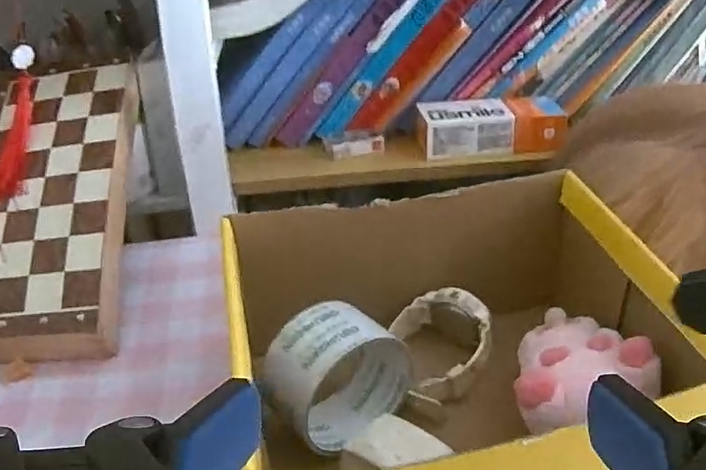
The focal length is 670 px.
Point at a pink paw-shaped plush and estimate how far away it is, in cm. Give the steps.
Pixel: (565, 354)
Edges: (514, 383), (647, 338)
Apparent span = √((647 - 514)² + (383 - 338)²) = 140 px
Actual span ≈ 7.8 cm
Depth = focal length × actual span / apparent span = 670 × 7.8 / 140 = 37.3 cm
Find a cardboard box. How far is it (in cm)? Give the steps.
Pixel: (476, 124)
Edges: (491, 99), (493, 154)
Apparent span = √((493 - 491)² + (154 - 99)²) = 55 px
Actual span ≈ 5.6 cm
Depth = focal length × actual span / apparent span = 670 × 5.6 / 55 = 68.2 cm
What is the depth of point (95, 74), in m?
0.55
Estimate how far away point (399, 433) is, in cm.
35.7
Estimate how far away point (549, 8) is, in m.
0.64
